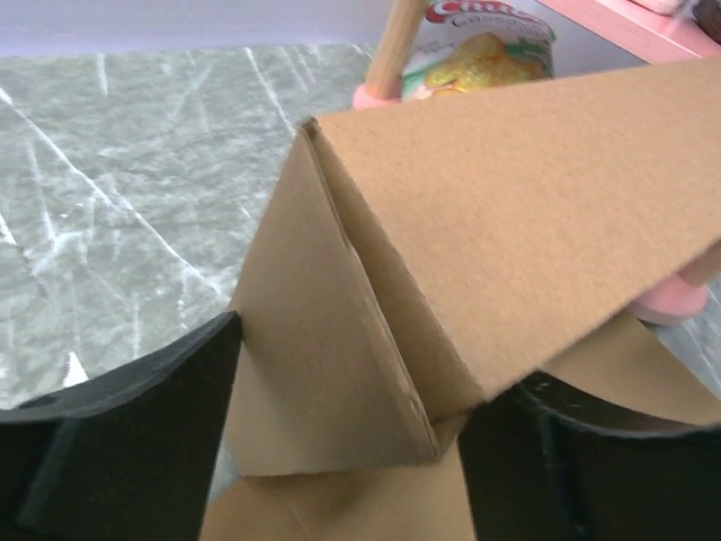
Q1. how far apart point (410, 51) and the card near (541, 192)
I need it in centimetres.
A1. About 37.3 cm.

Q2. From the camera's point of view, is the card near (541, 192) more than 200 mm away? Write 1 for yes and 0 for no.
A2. 0

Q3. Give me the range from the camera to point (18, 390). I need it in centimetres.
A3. About 20.8 cm.

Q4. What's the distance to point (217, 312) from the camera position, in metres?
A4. About 0.268 m.

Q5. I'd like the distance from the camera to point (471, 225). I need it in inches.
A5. About 3.4 in.

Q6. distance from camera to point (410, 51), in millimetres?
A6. About 418 mm.

